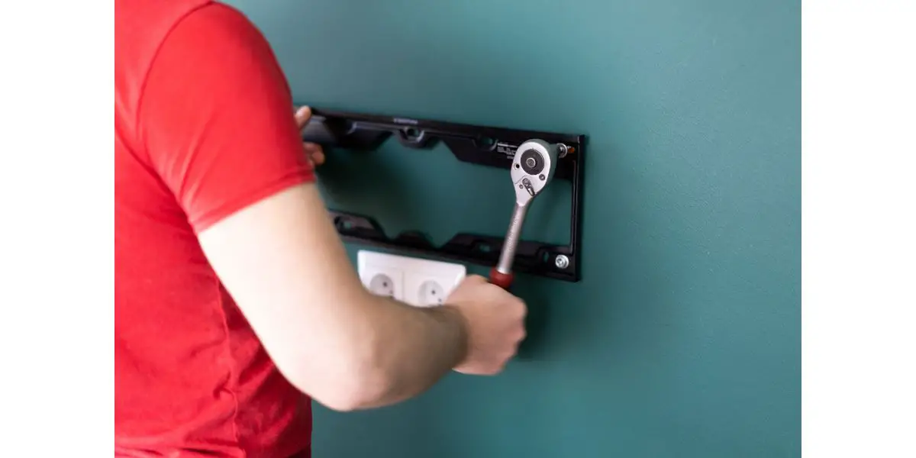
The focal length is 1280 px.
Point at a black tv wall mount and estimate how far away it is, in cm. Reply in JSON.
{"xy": [470, 153], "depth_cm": 156.3}
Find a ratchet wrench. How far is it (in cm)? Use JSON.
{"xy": [527, 188], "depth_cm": 146.7}
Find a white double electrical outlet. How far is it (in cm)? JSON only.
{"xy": [408, 278], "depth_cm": 166.3}
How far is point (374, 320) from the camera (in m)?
1.215
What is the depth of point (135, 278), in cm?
128.0
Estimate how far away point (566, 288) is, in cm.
153.9
